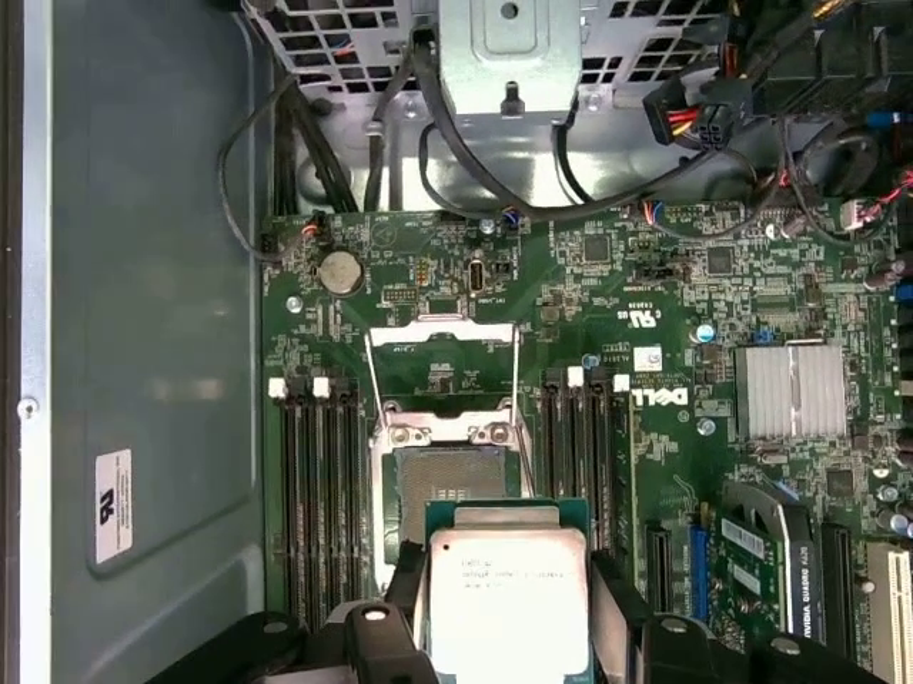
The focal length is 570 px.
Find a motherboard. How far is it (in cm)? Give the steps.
Location: (702, 388)
Endpoints: (265, 430), (895, 442)
Span in pixels = √((895 - 265)² + (442 - 430)²) = 630 px
Real span ≈ 30.3 cm
Distance from the camera = focal length · real span / span in pixels = 570 · 30.3 / 630 = 27.4 cm
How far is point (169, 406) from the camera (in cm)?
19.7
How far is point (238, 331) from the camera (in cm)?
25.8
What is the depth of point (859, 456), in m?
0.267
